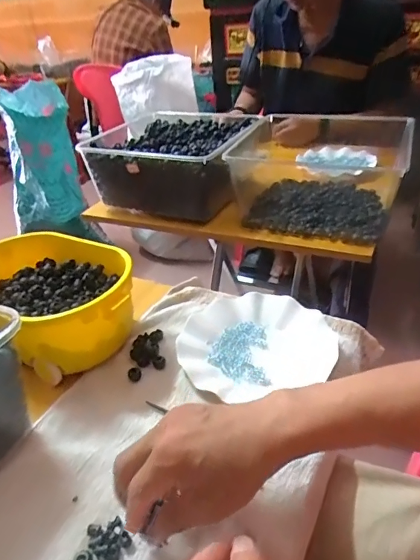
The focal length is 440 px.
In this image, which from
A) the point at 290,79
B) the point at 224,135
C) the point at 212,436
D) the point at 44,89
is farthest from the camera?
the point at 44,89

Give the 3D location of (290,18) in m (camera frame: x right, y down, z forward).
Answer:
(0.204, -0.663, 1.106)

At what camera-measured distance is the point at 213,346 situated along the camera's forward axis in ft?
1.764

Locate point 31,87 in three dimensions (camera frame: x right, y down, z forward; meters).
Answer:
(-0.655, -0.708, 1.605)

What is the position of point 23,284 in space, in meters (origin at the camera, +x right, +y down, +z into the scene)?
(-0.245, 0.006, 0.574)

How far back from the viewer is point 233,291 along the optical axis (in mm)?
1429

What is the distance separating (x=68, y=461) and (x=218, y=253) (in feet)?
2.734

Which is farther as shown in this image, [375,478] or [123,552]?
[375,478]

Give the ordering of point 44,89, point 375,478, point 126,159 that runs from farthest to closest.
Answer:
point 44,89 > point 126,159 > point 375,478

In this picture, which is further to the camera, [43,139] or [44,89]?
[44,89]

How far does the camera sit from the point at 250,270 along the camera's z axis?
62.52 inches

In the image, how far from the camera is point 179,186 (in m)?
0.848

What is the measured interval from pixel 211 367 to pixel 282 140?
2.731 feet

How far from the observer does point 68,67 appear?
2.555 m

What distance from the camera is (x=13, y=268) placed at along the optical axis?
0.630 meters

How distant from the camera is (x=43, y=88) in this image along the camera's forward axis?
1.620 meters

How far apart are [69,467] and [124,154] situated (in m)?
0.558

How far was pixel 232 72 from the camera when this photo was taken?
6.048 feet

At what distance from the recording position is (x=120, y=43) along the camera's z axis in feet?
5.886

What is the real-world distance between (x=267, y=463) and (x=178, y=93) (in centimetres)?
139.7

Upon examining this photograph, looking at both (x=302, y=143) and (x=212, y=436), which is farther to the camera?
(x=302, y=143)

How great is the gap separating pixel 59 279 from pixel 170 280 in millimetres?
1068

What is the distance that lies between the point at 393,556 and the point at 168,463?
23.7 centimetres
